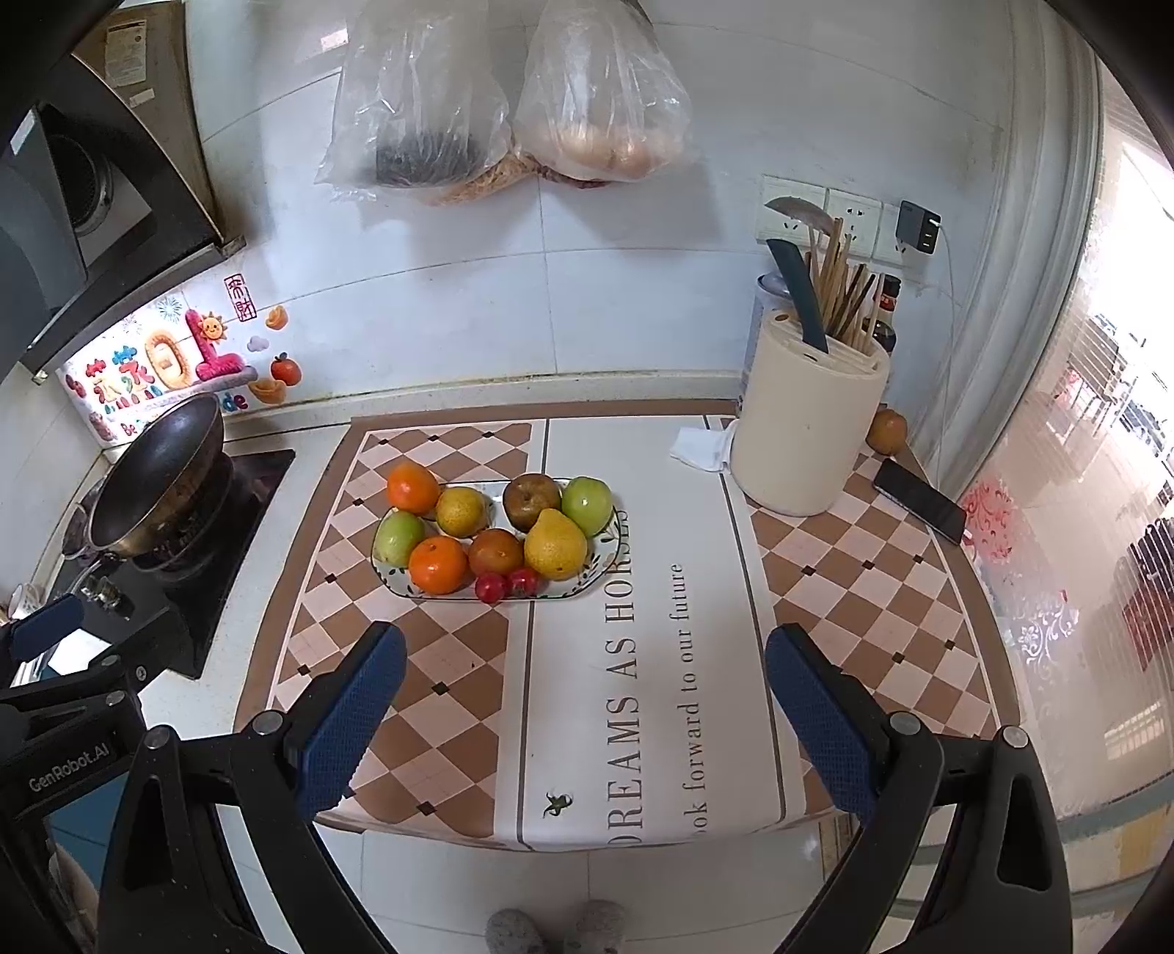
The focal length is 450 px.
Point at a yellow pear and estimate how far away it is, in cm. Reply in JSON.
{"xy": [556, 544], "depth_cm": 42.2}
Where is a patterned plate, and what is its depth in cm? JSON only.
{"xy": [605, 544], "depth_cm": 47.2}
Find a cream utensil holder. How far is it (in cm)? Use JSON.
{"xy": [808, 405], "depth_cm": 39.9}
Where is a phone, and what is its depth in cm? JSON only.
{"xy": [894, 481], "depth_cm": 52.3}
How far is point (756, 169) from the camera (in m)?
0.400
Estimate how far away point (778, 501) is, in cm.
49.4
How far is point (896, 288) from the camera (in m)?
0.431
